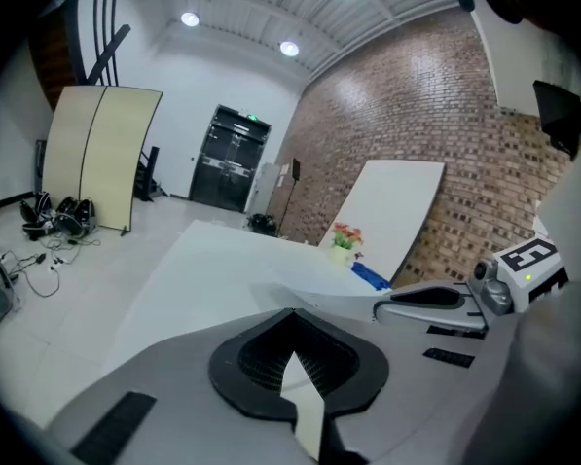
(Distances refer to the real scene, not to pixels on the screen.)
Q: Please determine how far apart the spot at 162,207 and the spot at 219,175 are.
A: 220cm
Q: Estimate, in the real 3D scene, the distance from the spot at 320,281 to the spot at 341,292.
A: 7cm
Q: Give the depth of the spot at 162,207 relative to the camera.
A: 284cm
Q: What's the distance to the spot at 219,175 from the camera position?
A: 448cm
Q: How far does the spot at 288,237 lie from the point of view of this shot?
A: 298cm
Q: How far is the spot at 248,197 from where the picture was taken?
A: 513cm
